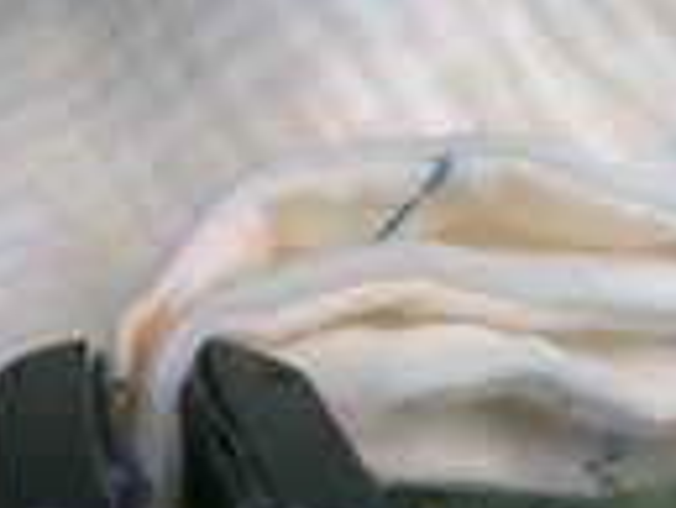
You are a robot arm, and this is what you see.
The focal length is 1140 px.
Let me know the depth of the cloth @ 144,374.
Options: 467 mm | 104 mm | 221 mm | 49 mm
104 mm
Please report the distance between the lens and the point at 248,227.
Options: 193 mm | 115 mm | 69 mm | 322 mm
115 mm
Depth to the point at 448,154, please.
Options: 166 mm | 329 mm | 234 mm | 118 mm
118 mm
